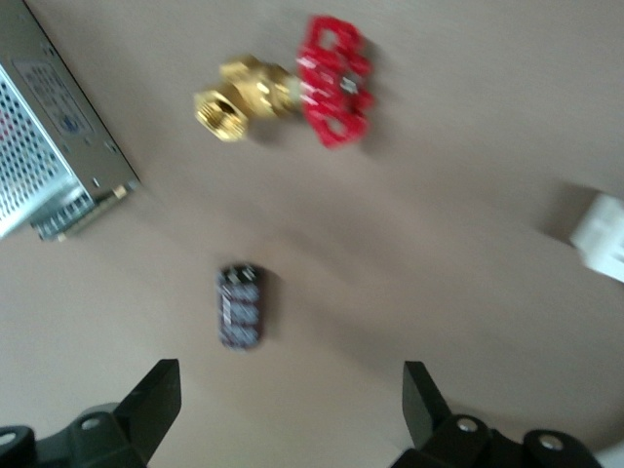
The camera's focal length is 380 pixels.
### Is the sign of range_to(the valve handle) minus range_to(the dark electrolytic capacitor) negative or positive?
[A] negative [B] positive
A

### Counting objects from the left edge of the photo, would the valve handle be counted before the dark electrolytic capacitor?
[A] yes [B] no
B

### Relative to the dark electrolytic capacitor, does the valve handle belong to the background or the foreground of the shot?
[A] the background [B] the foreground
B

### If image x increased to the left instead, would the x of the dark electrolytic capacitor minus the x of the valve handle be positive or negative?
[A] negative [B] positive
B

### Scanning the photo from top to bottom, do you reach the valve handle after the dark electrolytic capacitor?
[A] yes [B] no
B

